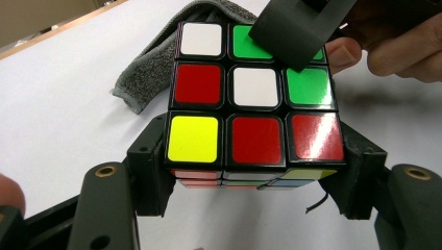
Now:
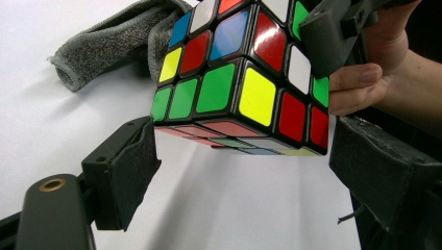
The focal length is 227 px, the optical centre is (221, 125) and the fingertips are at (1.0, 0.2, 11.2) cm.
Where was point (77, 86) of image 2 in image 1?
[139, 109]
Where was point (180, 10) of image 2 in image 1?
[219, 10]
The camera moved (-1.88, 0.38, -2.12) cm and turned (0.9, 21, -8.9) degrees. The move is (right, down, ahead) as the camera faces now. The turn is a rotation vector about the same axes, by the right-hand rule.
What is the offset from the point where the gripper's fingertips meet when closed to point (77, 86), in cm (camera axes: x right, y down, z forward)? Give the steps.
In image 1: (139, 109)
Lens distortion: small
Corrected for the turn = (139, 109) rotated by (-0.9, -21, 8.9) degrees = (30, 86)
Parallax in x = 30 - 77 = -47 px
Pixels from centre = 30 - 221 = -191 px
Depth = (focal length * move right - pixels from centre * move ahead) / parallax = (227 * (-1.88) - (-191) * (-2.12)) / (-47) = (-426.76 - 404.92) / (-47) = -831.68 / (-47) = 17.7 cm
Right of the camera = (x - centre x) * depth / focal length = (77 - 221) * 17.7 / 227 = -11.2 cm
Down from the camera = (y - centre y) * depth / focal length = (86 - 125) * 17.7 / 227 = -3.0 cm
From the fingertips = (right, down, depth) - fingertips = (-11.2, -3.0, 17.7) - (1.0, 0.2, 11.2) = (-12.2, -3.2, 6.5) cm
Between the fingers? no
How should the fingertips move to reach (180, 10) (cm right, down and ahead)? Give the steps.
In image 1: (219, 10)
Lens distortion: small
Corrected for the turn = (219, 10) rotated by (-0.9, -21, 8.9) degrees = (152, 2)
Parallax in x = 152 - 180 = -28 px
Pixels from centre = 152 - 221 = -69 px
Depth = (focal length * move right - pixels from centre * move ahead) / parallax = (227 * (-1.88) - (-69) * (-2.12)) / (-28) = (-426.76 - 146.28) / (-28) = -573.04 / (-28) = 20.5 cm
Right of the camera = (x - centre x) * depth / focal length = (180 - 221) * 20.5 / 227 = -3.7 cm
Down from the camera = (y - centre y) * depth / focal length = (10 - 125) * 20.5 / 227 = -10.4 cm
From the fingertips = (right, down, depth) - fingertips = (-3.7, -10.4, 20.5) - (1.0, 0.2, 11.2) = (-4.7, -10.6, 9.3) cm
Between the fingers? no
